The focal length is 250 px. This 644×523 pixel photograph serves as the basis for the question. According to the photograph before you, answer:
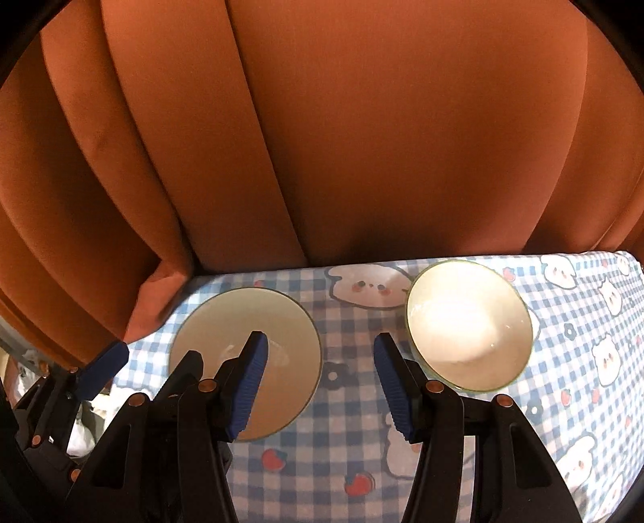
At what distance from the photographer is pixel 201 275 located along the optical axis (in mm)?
312

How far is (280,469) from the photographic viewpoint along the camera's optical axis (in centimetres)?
16.6

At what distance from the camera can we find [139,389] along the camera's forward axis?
0.693ft

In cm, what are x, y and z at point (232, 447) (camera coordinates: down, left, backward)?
(15.8, 8.1, -17.9)

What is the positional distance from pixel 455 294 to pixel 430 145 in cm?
13.9

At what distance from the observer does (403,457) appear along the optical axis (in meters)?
0.16

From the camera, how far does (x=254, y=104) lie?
147 mm

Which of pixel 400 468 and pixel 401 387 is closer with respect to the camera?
pixel 401 387

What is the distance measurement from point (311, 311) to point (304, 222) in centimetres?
9.6

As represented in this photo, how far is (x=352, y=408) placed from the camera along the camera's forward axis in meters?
0.20

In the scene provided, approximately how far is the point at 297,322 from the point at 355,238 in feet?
0.43

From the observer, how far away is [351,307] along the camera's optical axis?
0.882ft

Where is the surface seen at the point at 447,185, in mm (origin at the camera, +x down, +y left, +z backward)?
(-91, -129, -215)

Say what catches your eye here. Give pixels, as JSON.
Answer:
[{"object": "blue checked tablecloth", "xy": [564, 362]}]

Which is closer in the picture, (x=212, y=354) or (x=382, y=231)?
(x=212, y=354)

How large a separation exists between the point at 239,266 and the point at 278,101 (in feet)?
0.66

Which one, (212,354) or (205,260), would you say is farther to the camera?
(205,260)

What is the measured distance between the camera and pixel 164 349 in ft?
0.81
